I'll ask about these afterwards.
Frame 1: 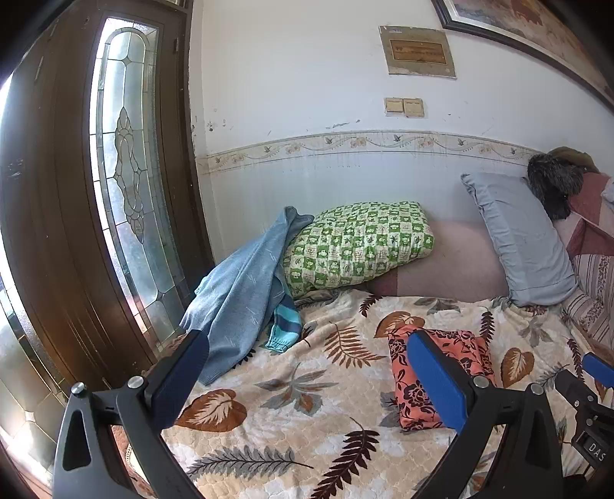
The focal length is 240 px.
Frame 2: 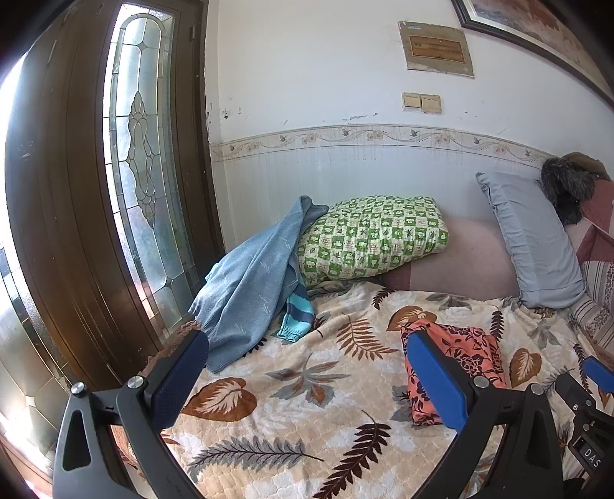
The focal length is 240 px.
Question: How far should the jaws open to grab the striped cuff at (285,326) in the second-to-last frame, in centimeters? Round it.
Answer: About 8 cm across.

